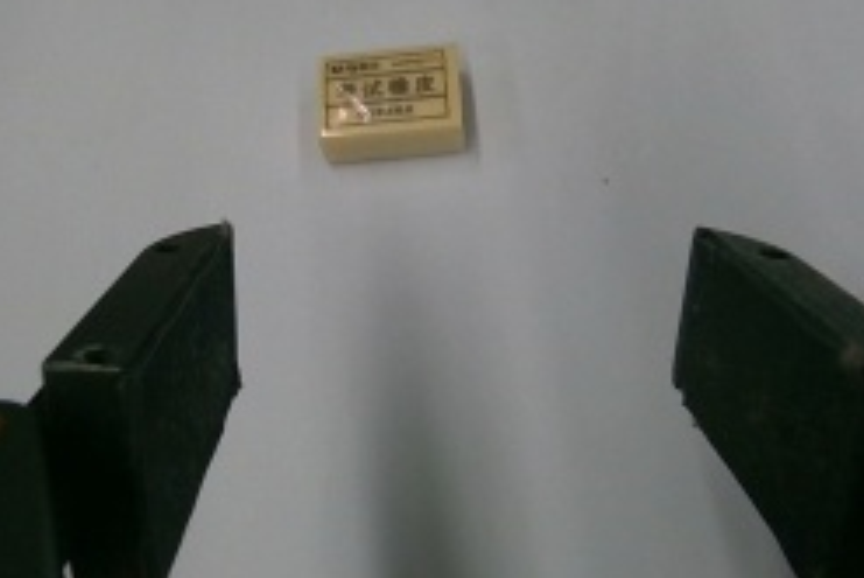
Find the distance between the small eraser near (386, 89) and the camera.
About 6.7 inches.
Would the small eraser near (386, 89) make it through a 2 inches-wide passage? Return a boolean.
True
